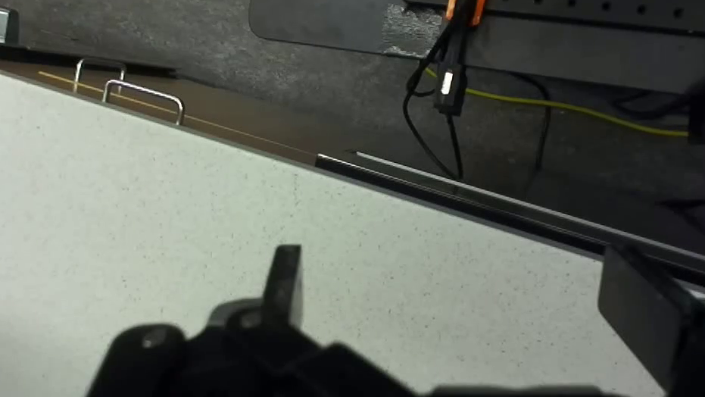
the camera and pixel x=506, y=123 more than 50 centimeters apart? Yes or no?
yes

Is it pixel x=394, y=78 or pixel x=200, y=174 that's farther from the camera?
pixel x=394, y=78

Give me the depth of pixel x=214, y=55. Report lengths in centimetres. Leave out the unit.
149.9

